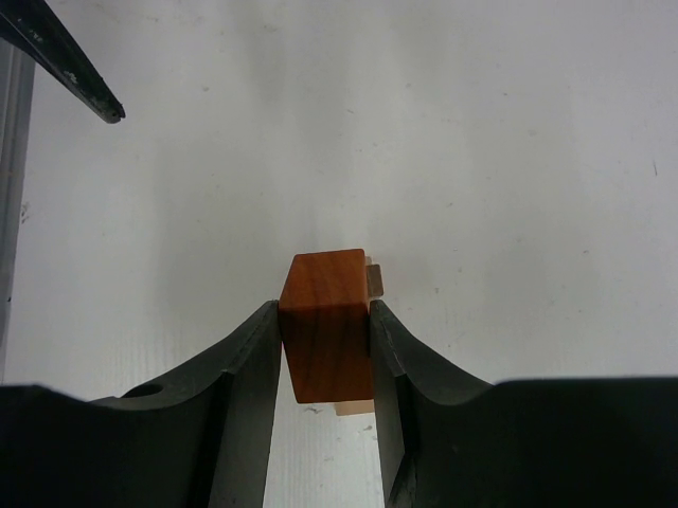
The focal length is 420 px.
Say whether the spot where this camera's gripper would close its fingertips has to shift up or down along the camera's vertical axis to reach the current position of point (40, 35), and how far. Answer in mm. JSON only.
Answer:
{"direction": "up", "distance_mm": 71}

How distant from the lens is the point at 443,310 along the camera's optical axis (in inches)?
10.21

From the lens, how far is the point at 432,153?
28.0 centimetres

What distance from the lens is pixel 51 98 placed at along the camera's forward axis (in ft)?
0.915

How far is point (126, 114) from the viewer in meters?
0.278

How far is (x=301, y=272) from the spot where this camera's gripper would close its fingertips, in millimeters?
19

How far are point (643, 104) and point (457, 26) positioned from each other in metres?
0.143

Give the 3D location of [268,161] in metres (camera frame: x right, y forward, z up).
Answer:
(-0.048, 0.275, 0.063)

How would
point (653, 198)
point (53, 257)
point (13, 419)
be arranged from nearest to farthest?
1. point (13, 419)
2. point (53, 257)
3. point (653, 198)

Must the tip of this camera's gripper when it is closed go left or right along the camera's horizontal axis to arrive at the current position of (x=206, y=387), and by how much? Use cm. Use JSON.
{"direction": "left", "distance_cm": 1.9}

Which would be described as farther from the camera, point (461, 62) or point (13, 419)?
point (461, 62)

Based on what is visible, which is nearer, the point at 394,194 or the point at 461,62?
the point at 394,194

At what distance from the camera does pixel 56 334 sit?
24.9cm

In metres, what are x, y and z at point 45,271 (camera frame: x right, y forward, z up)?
(-0.183, 0.256, -0.009)

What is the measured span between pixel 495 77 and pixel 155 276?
26.5cm

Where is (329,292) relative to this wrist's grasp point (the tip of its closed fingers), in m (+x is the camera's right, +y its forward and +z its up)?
(0.001, -0.007, 0.007)

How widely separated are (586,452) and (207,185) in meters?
0.268

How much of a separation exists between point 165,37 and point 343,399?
277 mm

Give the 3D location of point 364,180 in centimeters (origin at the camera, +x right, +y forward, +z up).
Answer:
(1.6, 27.4, 5.0)

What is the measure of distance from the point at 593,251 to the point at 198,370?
269 millimetres

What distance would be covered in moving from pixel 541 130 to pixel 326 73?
6.04 inches

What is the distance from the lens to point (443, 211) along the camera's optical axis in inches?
10.71

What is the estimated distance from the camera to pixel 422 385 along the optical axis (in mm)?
75

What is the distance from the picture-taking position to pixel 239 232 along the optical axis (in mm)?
265

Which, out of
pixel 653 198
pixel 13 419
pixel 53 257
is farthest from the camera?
pixel 653 198

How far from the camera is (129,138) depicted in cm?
27.5

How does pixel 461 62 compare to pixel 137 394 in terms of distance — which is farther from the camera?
pixel 461 62
